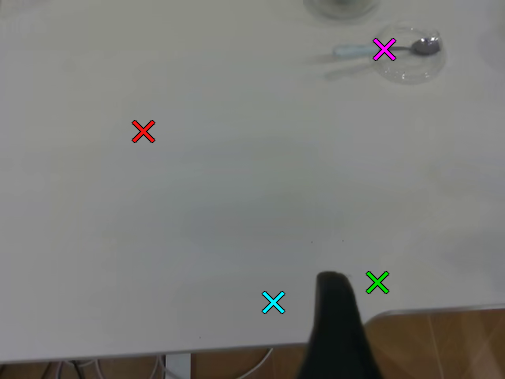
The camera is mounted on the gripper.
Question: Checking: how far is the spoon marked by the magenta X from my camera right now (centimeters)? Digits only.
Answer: 58.6

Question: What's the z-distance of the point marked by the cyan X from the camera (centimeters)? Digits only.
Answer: 46.4

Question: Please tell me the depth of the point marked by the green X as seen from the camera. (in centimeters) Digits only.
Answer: 46.9

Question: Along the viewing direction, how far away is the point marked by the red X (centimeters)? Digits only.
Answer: 54.9

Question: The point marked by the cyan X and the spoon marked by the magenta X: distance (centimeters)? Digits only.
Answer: 33.3

